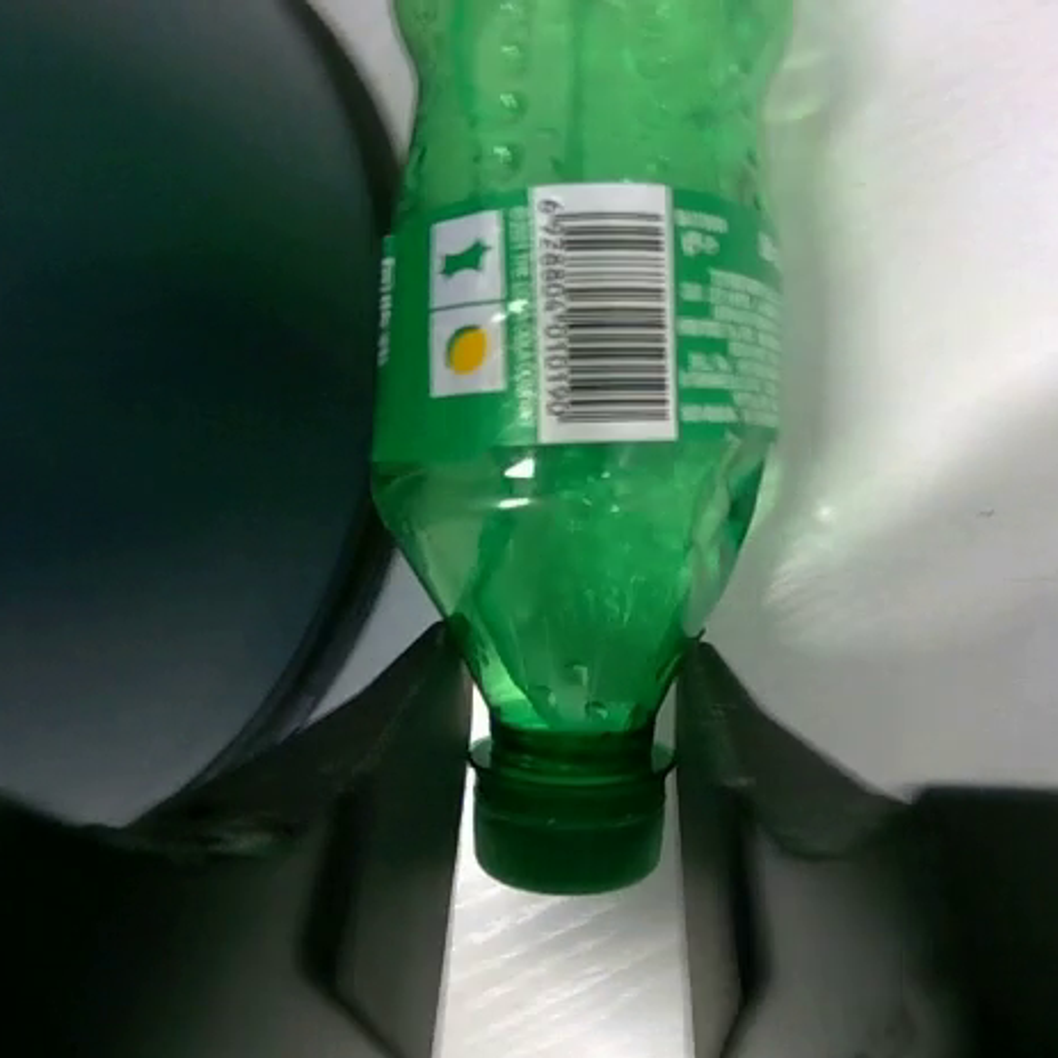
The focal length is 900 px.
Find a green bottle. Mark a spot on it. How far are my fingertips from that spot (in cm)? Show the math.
Where the fingertips would meet: at (573, 657), depth ~ 14.9 cm
Green bottle: at (581, 291), depth ~ 10.8 cm
Forward = object depth - fingertip depth = 10.8 - 14.9 = -4.1 cm
Right of the fingertips ~ 0.3 cm
Down from the fingertips ~ -4.9 cm
Straight-line distance = sqrt(forward**2 + right**2 + down**2) = sqrt((-4.1)**2 + 0.3**2 + (-4.9)**2) = 6.4 cm
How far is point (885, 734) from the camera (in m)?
0.155
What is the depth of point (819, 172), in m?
0.161
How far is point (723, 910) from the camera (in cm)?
7.4
